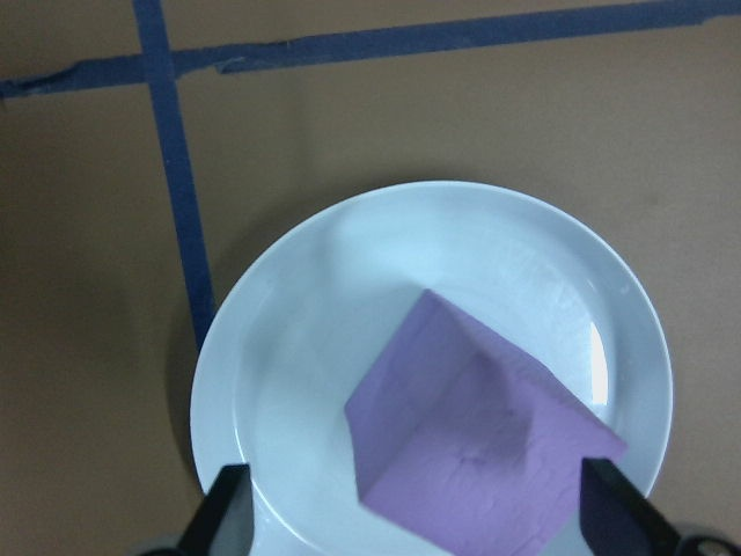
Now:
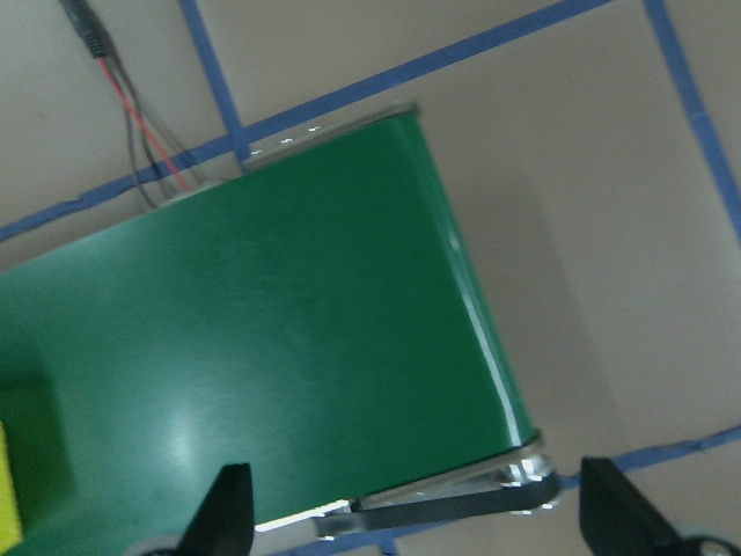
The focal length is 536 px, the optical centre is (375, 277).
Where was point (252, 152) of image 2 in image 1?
out of view
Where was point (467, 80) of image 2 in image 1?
out of view
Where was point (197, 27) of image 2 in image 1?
out of view
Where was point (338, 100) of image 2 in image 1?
out of view
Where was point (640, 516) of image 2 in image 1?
on the gripper
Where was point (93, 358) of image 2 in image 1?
out of view
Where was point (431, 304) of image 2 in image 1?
out of view
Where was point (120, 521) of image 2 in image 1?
out of view
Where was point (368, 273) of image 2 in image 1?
out of view
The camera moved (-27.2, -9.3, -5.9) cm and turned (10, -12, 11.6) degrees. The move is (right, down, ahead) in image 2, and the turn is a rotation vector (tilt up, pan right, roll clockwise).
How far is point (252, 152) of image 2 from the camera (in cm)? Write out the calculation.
Same point in image 1: out of view, so can't triangulate
Depth ~ 31.3 cm
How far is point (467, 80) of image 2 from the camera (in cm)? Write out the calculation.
Same point in image 1: out of view, so can't triangulate
Depth ~ 29.6 cm
